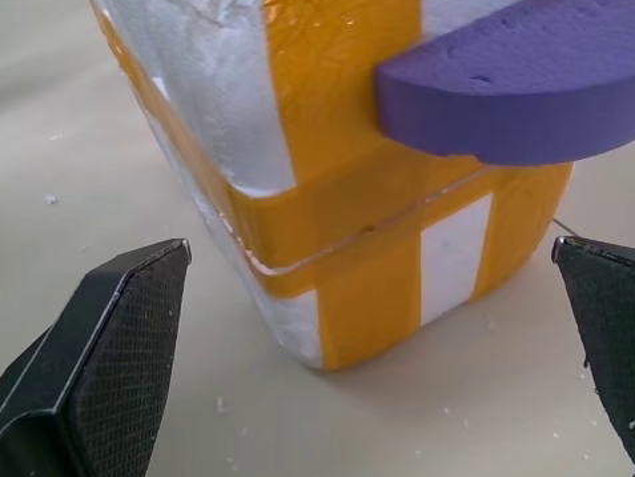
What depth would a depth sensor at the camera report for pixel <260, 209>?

15.4cm

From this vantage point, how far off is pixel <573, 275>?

9.9cm

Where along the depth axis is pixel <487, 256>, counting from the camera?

25.2cm

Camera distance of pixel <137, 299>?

7.6cm

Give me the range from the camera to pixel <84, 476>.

6.0cm

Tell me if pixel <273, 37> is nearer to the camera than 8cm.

no

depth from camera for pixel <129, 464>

7.0cm

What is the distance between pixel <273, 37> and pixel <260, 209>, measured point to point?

5.5cm

